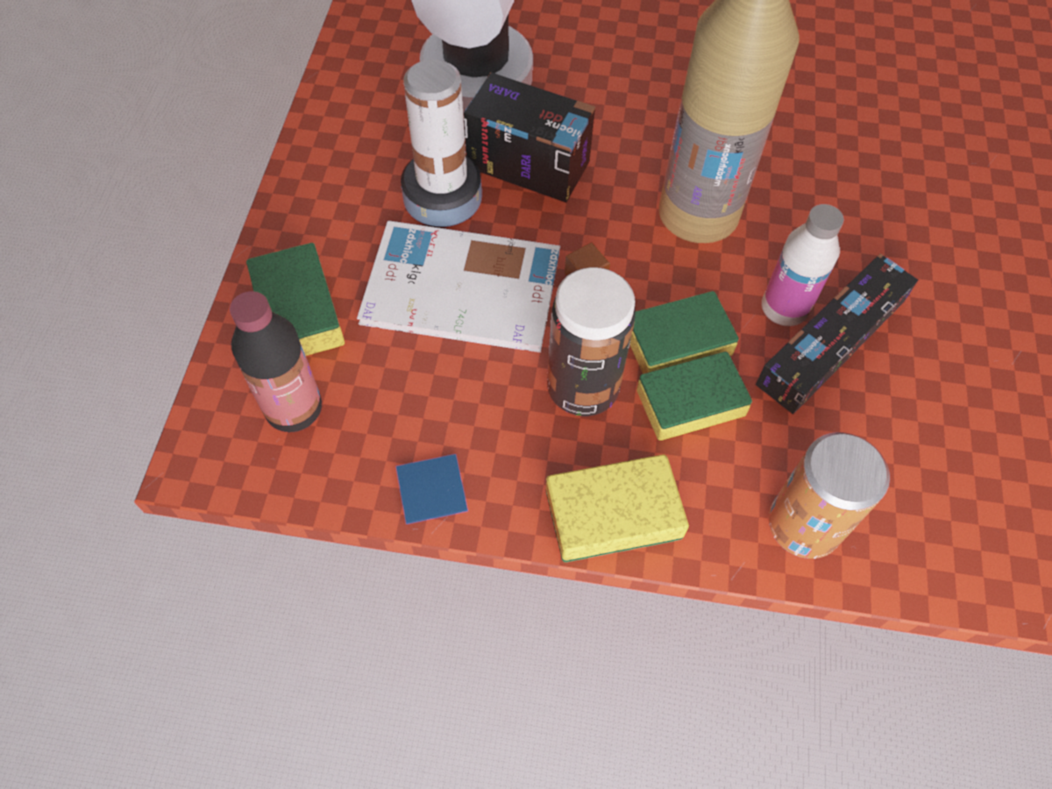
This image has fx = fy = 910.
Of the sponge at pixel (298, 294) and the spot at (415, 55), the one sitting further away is the spot at (415, 55).
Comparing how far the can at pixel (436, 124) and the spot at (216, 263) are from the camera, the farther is the spot at (216, 263).
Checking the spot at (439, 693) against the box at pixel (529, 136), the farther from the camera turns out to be the spot at (439, 693).
